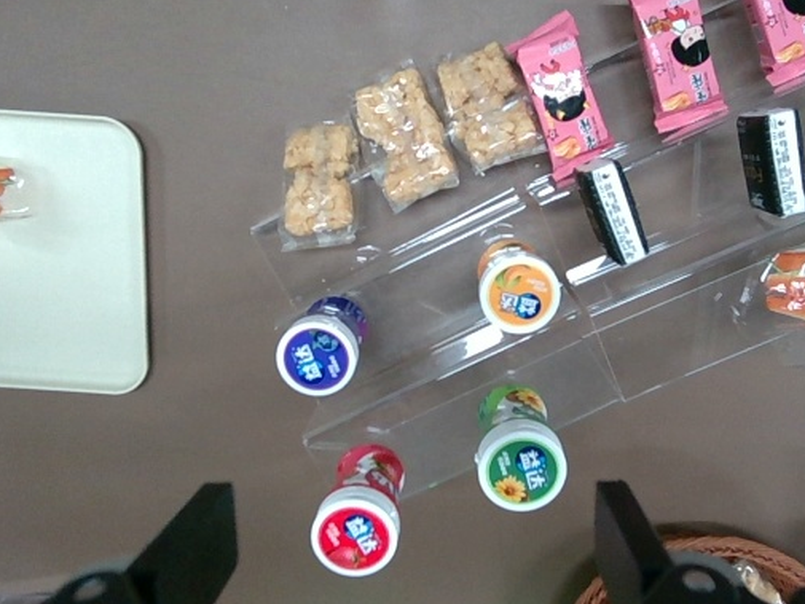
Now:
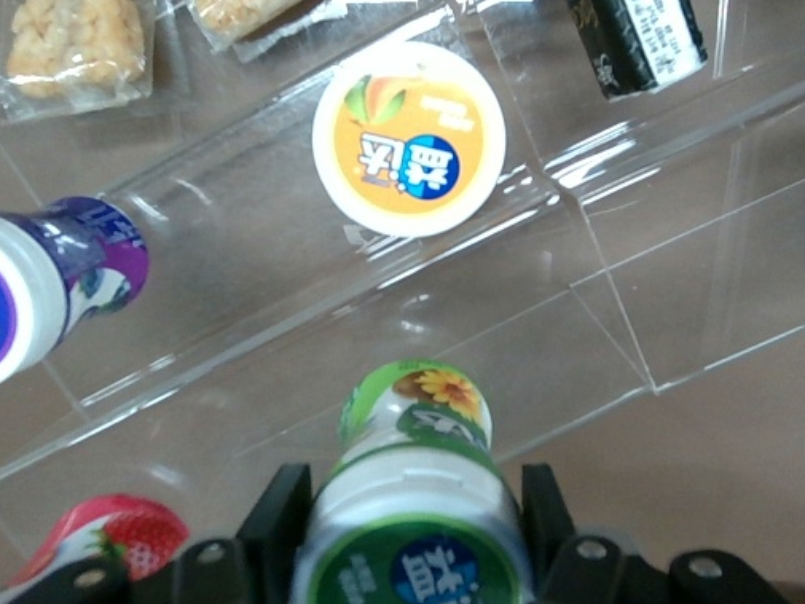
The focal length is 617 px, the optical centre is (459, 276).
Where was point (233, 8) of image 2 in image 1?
[407, 192]
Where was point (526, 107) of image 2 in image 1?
[560, 235]
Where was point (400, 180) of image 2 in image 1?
[516, 311]
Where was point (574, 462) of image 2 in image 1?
[582, 444]
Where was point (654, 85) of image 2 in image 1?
[625, 263]
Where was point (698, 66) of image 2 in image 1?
[644, 256]
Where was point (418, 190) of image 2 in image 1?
[523, 315]
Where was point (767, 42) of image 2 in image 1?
[699, 201]
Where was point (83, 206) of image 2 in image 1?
[342, 303]
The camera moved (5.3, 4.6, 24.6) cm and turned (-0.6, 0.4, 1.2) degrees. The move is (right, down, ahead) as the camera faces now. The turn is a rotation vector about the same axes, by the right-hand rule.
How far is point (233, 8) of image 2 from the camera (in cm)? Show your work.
Same point in image 1: (407, 192)
Lens distortion: small
Corrected for the turn = (407, 192) rotated by (0.6, -0.4, -1.2) degrees = (401, 187)
Shift in y = 187 - 8 = 179 px
Pixels from centre = 187 - 276 = -89 px
Depth = (focal length · move down - pixels from centre · move ahead) / shift = (617 · 4.6 - (-89) · 24.6) / 179 = (2838.2 - (-2189.4)) / 179 = 5027.6 / 179 = 28.1 cm
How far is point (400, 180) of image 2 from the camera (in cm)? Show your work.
Same point in image 1: (516, 311)
Lens distortion: small
Corrected for the turn = (516, 311) rotated by (0.6, -0.4, -1.2) degrees = (512, 303)
Shift in y = 303 - 180 = 123 px
Pixels from centre = 303 - 276 = 27 px
Depth = (focal length · move down - pixels from centre · move ahead) / shift = (617 · 4.6 - 27 · 24.6) / 123 = (2838.2 - 664.2) / 123 = 2174 / 123 = 17.7 cm
